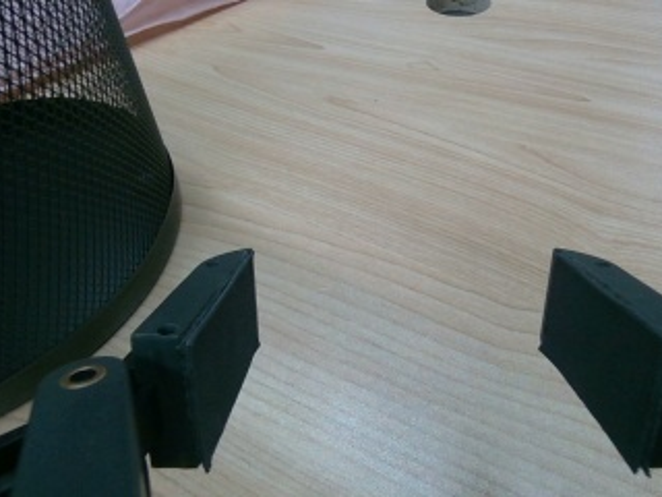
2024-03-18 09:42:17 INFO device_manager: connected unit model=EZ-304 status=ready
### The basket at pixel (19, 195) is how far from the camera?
Approx. 150 mm

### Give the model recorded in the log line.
The model recorded is EZ-304.

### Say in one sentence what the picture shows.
The picture shows an open gripper over a light wood-grain surface, with a black mesh container standing to one side.

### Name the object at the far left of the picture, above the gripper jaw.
It is a black mesh container, like a wire basket or bin.

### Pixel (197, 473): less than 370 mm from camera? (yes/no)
Yes

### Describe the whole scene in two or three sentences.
A pale wood-grain surface fills most of the view, with two dark gripper jaws reaching in from the lower left and the right. A black mesh container stands on the left, with some pale pink material behind it. Part of a round object or opening shows at the top edge.

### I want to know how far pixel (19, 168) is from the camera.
Approx. 148 mm

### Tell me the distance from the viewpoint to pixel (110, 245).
Approx. 180 mm

